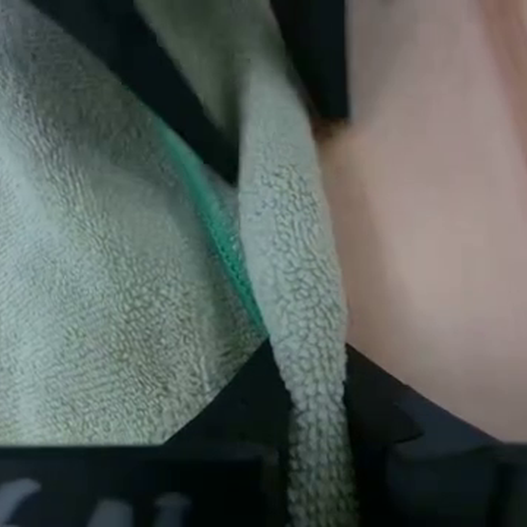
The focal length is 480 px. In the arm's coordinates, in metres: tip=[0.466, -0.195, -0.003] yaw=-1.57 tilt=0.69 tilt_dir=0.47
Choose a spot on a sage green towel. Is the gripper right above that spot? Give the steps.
Sage green towel: at (13, 312)
Going straight down, the gripper lands at: (298, 351)
Gap right in the picture: about -0.086 m
Gap up in the picture: about 0.013 m
Picture right, in the arm's axes = (cos(yaw), sin(yaw)) = (cos(-1.57), sin(-1.57)) = (0.001, -1.000)
Picture up, in the arm's axes = (-sin(yaw), cos(yaw)) = (1.000, 0.001)
Move = gap right * picture right + gap up * picture up = -0.086 * (0.001, -1.000) + 0.013 * (1.000, 0.001) = (0.013, 0.086) m
New position = tip + move = (0.466, -0.195) + (0.013, 0.086) = (0.479, -0.109) m
Distance to move = sqrt(0.013^2 + 0.086^2) = 0.087 m
Lined up (within 0.02 m)? 0.087 >= 0.02, so no
